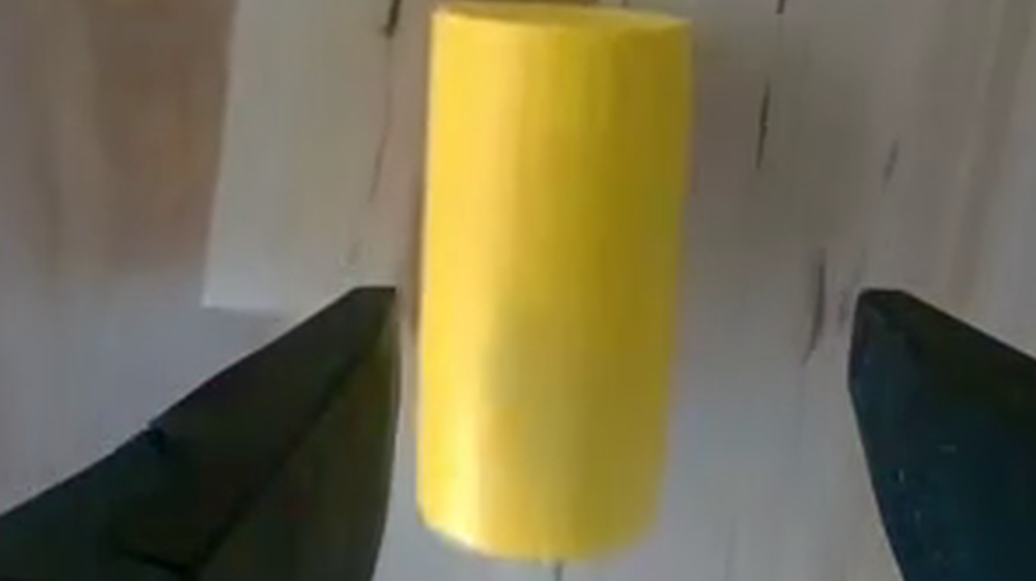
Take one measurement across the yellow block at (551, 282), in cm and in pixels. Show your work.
Real span ≈ 2.9 cm
Edge pixels: (417, 275), (676, 289)
Span in pixels = √((676 − 417)² + (289 − 275)²) = 259 px
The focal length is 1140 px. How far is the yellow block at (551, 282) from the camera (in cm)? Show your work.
Distance from the camera = focal length × real span ÷ span in pixels = 1140 × 2.9 ÷ 259 = 12.8 cm
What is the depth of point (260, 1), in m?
0.139
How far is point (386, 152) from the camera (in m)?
0.145
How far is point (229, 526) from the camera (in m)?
0.062
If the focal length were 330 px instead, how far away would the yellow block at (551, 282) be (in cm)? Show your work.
Distance from the camera = focal length × real span ÷ span in pixels = 330 × 2.9 ÷ 259 = 3.7 cm
